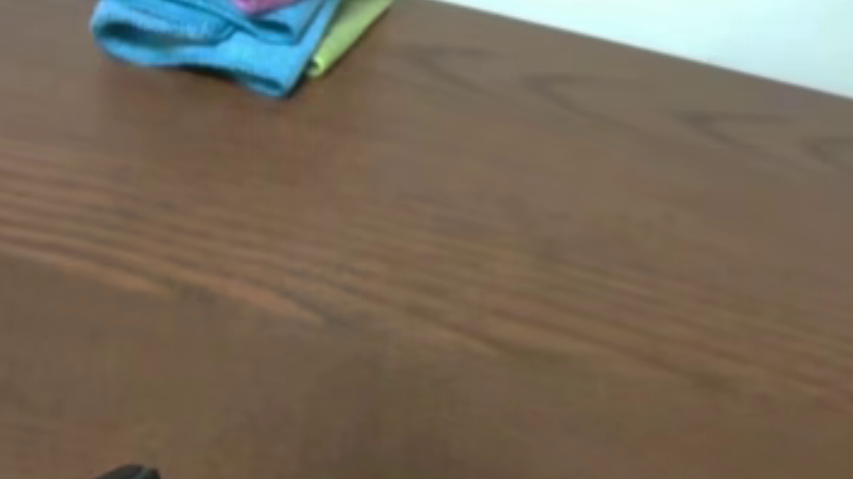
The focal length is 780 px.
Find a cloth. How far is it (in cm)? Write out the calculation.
Location: (166, 22)
Edge pixels: (97, 11), (331, 20)
Size in pixels = √((331 - 97)² + (20 - 11)²) = 234 px
True size ≈ 12.4 cm
Distance from the camera = focal length × true size / size in pixels = 780 × 12.4 / 234 = 41.3 cm
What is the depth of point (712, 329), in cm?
37.4
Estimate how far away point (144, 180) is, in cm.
36.2
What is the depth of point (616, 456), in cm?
30.3
